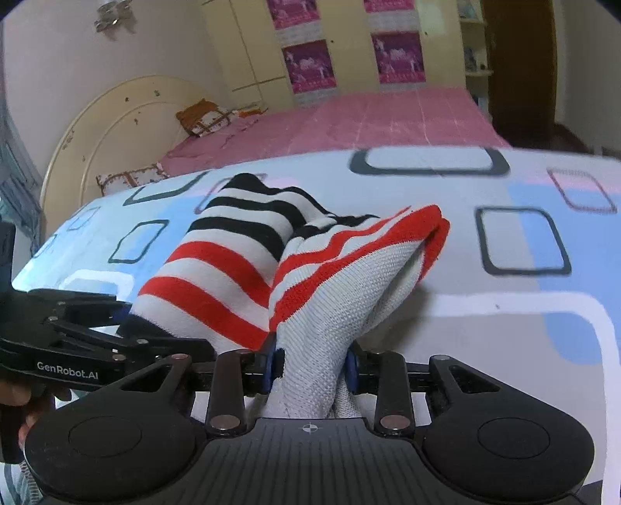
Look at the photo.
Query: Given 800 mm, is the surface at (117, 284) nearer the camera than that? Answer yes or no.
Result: yes
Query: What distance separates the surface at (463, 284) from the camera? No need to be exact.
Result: The surface at (463, 284) sits about 229 mm away.
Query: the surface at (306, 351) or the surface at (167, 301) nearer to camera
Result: The surface at (306, 351) is closer to the camera.
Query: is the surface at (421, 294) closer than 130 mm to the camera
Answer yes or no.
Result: no
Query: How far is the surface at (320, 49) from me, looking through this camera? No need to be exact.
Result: It's roughly 1798 mm from the lens.
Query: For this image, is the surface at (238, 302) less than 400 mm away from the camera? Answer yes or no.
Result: yes
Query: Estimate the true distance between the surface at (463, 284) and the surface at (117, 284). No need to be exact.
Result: It comes to 441 mm.
